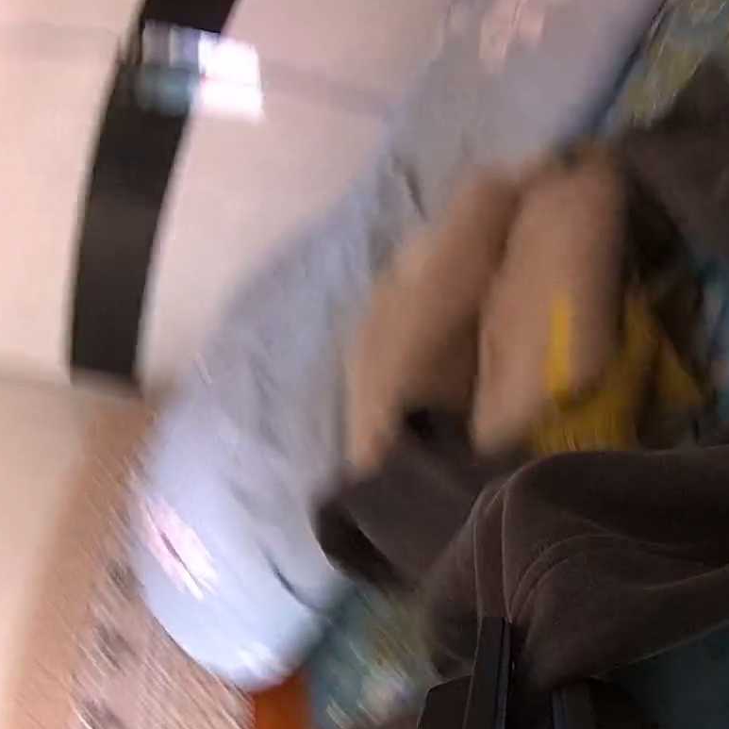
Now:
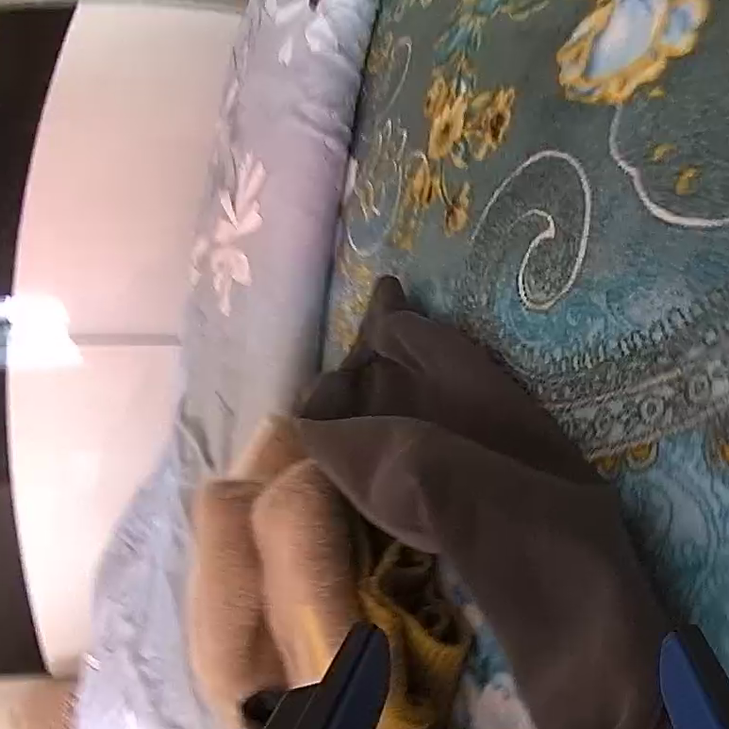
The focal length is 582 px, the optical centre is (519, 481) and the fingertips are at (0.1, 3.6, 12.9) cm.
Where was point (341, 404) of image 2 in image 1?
[662, 138]
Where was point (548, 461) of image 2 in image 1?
out of view
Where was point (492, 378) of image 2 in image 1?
out of view
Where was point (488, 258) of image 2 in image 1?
out of view
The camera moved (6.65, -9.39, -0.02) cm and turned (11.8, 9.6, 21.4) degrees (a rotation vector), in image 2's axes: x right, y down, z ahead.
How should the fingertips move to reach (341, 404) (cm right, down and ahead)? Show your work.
In image 1: (662, 138)
Lens distortion: too large to triangulate
Depth ≈ 32.1 cm
Right of the camera ≈ -10.2 cm
Down from the camera ≈ -4.4 cm
From the fingertips = (right, down, depth) − fingertips = (-10.2, -4.4, 32.1) − (0.1, 3.6, 12.9) = (-10.3, -8.0, 19.2) cm
Between the fingers? no
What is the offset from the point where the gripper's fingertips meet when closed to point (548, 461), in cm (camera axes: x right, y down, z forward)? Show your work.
In image 1: out of view, so can't triangulate
Depth ≈ 23.2 cm
Right of the camera = (x − centre x) × depth / focal length = (548 − 519) × 23.2 / 582 = 1.2 cm
Down from the camera = (y − centre y) × depth / focal length = (461 − 481) × 23.2 / 582 = -0.8 cm
From the fingertips = (right, down, depth) − fingertips = (1.2, -0.8, 23.2) − (0.1, 3.6, 12.9) = (1.1, -4.4, 10.3) cm
Between the fingers? no
